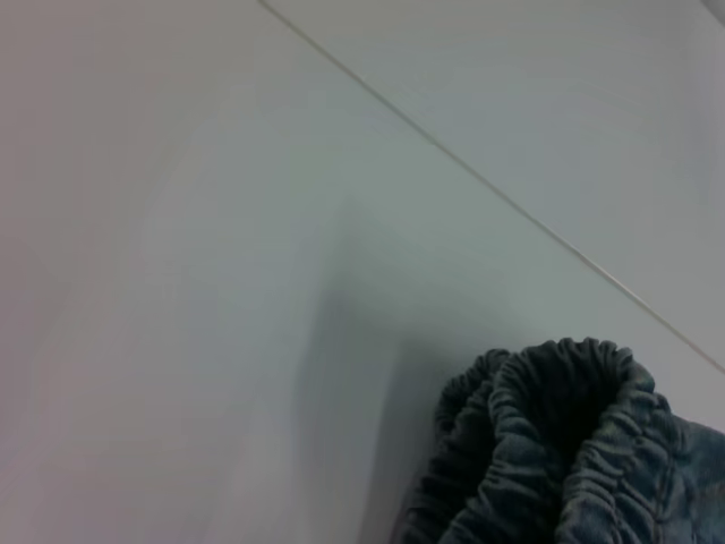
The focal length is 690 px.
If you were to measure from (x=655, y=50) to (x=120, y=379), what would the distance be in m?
0.544

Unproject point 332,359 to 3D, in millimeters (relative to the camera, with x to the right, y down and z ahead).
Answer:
(-7, 27, 221)

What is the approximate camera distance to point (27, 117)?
193mm

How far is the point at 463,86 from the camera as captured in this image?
0.350 metres

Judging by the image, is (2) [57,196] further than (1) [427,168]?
No

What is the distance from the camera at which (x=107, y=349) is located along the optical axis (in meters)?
0.178

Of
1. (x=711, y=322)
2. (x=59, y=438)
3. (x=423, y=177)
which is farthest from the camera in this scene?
(x=711, y=322)

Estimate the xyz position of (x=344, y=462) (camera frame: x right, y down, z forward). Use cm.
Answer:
(-0.3, 5.7, 20.8)

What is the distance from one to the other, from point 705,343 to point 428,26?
0.766ft

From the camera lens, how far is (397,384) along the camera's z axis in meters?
0.234

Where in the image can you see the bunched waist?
(555,431)

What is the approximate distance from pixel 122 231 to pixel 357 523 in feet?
0.352

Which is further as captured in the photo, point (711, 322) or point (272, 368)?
point (711, 322)

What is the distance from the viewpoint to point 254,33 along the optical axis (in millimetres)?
267

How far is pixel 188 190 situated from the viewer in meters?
0.216

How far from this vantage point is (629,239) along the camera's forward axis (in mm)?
391

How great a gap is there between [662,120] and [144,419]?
461mm

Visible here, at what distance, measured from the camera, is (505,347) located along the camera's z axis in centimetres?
27.9
